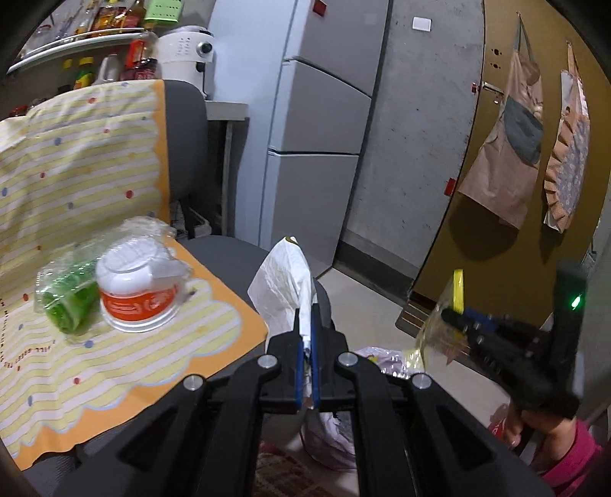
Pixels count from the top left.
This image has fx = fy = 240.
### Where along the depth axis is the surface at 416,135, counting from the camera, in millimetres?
826

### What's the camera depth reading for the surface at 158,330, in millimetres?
249

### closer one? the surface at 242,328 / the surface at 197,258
surface at 242,328

